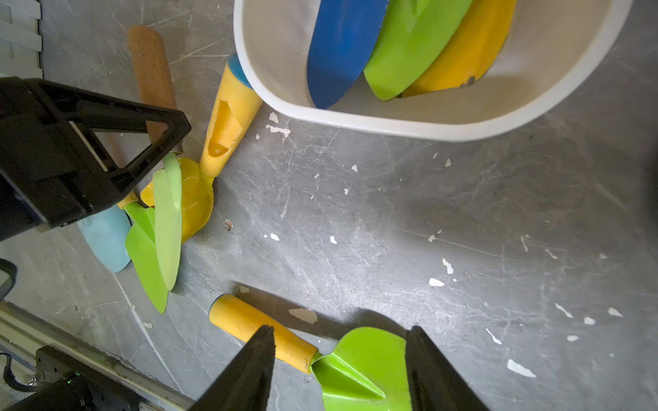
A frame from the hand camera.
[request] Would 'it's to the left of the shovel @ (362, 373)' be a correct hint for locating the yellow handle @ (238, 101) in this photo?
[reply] yes
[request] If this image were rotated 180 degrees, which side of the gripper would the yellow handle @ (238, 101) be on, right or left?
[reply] right
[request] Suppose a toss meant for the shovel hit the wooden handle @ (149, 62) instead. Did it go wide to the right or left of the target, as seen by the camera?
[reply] left
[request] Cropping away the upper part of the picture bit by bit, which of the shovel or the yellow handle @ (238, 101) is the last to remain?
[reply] the shovel
